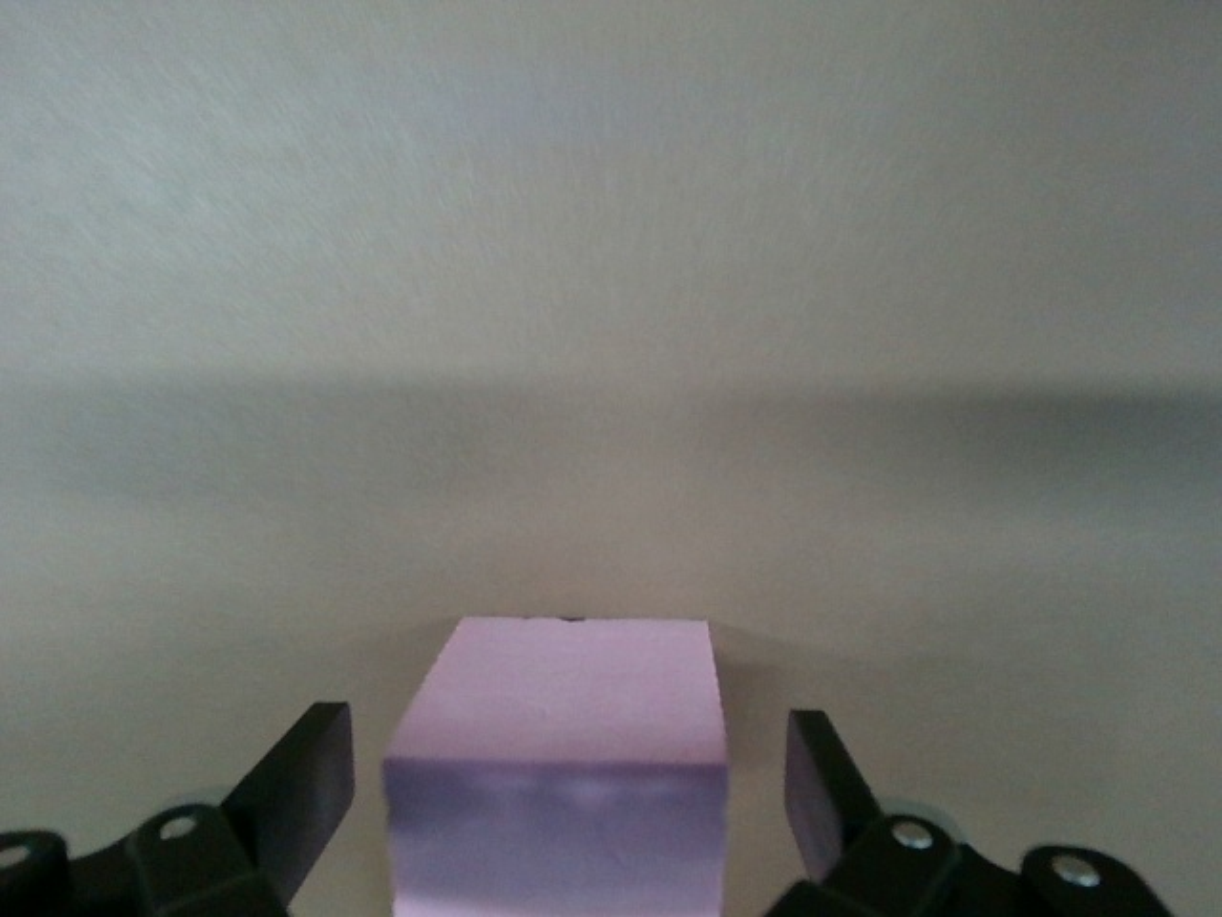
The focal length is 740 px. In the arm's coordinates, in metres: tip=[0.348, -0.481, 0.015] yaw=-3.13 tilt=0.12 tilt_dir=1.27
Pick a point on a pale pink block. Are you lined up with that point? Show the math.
Pale pink block: pixel (560, 738)
Going straight down, the gripper lands at: (570, 746)
Offset right in the picture ≈ 0.002 m
Offset up in the picture ≈ 0.022 m
Picture right, in the arm's axes = (cos(yaw), sin(yaw)) = (cos(-3.13), sin(-3.13)) = (-1.000, -0.012)
Picture up, in the arm's axes = (-sin(yaw), cos(yaw)) = (0.012, -1.000)
Move = offset right · picture right + offset up · picture up = 0.002 · (-1.000, -0.012) + 0.022 · (0.012, -1.000) = (-0.002, -0.022) m
Goal = tip + move = (0.348, -0.481) + (-0.002, -0.022) = (0.346, -0.503) m
Distance to move = √((-0.002)² + (-0.022)²) = 0.022 m
Lined up (within 0.02 m)? 0.022 ≥ 0.02, so no
